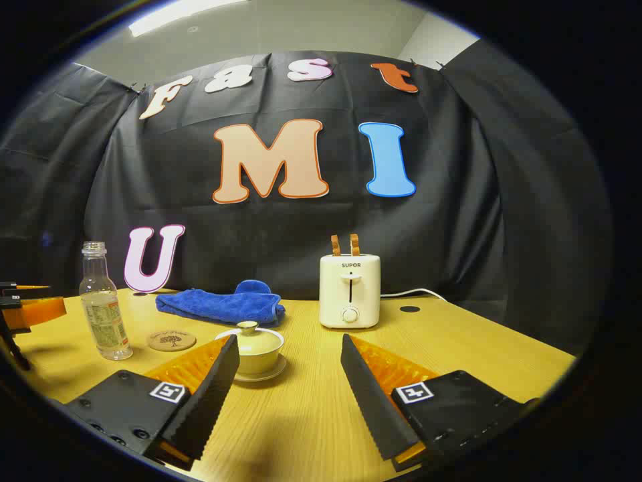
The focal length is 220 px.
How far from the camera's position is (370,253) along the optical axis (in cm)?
65.9

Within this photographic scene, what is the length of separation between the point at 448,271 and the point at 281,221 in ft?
1.894

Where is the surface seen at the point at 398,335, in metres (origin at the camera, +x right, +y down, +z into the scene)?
(0.159, 0.206, 0.369)

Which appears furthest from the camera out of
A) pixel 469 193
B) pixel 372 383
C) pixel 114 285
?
pixel 469 193

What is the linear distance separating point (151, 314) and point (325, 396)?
1.565 feet

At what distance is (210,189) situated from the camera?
0.659m

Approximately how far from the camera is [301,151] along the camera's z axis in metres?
0.656

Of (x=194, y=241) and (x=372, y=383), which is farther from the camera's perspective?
(x=194, y=241)

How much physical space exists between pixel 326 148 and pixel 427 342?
0.674 m

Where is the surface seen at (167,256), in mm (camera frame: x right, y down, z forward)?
(-543, 58, 625)

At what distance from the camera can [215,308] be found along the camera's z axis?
42.2 centimetres

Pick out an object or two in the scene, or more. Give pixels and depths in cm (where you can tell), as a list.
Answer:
- cream toaster [349,291]: 41.3 cm
- folded blue cloth [221,304]: 45.9 cm
- round cork coaster [172,340]: 27.8 cm
- table [468,354]
- teacup [256,348]: 21.0 cm
- bottle [103,308]

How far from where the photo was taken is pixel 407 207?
0.646m

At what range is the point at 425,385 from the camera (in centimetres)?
6.6

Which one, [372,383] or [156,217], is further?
[156,217]

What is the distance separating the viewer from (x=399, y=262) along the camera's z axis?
2.120ft

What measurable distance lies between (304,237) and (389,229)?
0.271 m

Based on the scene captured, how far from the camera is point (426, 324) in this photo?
1.333 ft
